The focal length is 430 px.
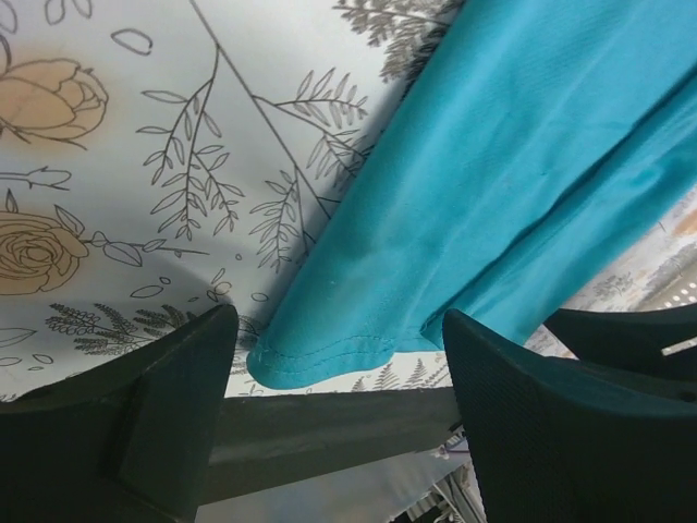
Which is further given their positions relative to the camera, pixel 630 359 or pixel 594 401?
pixel 630 359

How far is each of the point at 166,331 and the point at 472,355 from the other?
97 millimetres

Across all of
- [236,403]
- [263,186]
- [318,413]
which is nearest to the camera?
[263,186]

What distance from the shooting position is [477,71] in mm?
113

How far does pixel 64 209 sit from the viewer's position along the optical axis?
0.315 ft

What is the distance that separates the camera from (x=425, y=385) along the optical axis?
12.94 inches

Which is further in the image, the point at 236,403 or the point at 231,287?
the point at 236,403

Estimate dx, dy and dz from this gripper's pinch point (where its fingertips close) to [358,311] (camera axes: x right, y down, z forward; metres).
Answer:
(0.009, 0.000, 0.022)

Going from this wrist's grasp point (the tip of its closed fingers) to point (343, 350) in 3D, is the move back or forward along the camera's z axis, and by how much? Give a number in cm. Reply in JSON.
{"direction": "forward", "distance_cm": 3.9}

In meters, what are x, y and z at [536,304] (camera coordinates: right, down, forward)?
(0.133, 0.026, 0.287)

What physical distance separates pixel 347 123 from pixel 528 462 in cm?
9.1

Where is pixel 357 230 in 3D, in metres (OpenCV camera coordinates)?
(0.006, -0.011, 0.135)

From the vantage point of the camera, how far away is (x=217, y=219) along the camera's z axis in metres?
0.119

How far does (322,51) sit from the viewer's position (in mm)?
99

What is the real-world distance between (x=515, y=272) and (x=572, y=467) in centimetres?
16.8

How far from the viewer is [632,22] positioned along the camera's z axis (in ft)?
0.467

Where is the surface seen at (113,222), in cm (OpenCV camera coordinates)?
(-5.6, -1.0, 10.4)

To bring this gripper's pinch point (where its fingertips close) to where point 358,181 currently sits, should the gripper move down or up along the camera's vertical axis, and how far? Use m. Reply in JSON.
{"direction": "up", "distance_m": 0.043}

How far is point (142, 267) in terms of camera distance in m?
0.118

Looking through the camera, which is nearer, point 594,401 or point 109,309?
point 594,401

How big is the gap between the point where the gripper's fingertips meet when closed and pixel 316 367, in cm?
4.0

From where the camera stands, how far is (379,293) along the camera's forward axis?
0.171 meters

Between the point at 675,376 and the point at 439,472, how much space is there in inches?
21.07

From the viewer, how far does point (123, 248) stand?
11.1cm

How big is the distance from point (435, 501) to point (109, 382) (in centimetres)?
116.5

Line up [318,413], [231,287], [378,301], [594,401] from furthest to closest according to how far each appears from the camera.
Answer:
[318,413]
[378,301]
[231,287]
[594,401]

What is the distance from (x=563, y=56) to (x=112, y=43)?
0.123m
